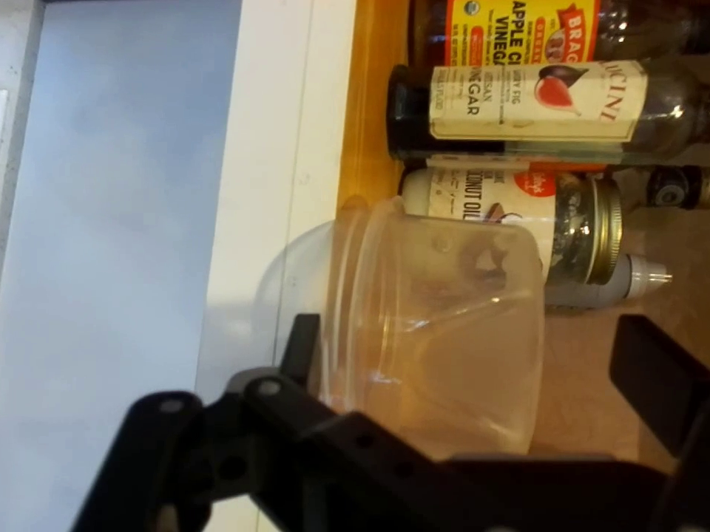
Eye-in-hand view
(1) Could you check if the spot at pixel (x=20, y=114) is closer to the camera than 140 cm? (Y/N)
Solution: Y
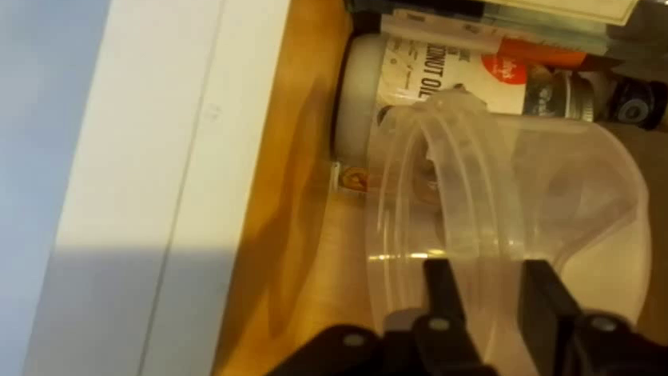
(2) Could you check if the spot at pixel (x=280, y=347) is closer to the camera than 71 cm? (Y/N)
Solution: Y
